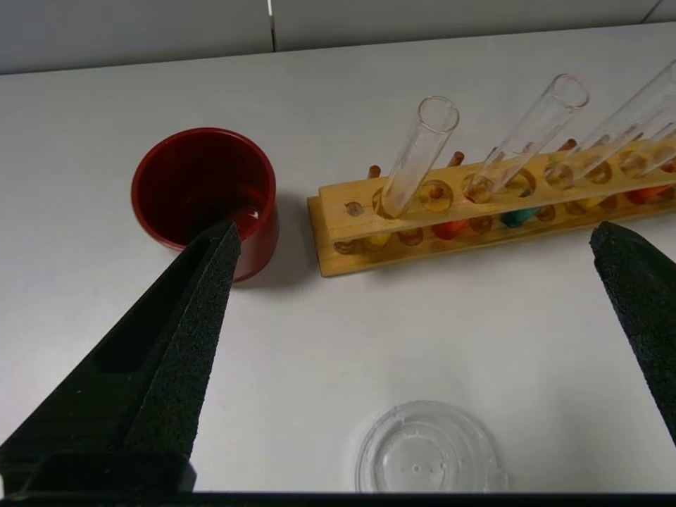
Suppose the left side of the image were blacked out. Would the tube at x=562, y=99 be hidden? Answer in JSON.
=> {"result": "no"}
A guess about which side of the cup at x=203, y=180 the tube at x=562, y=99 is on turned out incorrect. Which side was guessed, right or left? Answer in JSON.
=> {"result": "left"}
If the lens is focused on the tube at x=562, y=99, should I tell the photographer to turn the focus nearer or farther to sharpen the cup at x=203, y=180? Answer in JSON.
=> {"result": "farther"}
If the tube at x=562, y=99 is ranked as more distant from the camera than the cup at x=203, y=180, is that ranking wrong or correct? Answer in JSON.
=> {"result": "wrong"}
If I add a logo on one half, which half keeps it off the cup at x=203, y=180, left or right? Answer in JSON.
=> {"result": "right"}
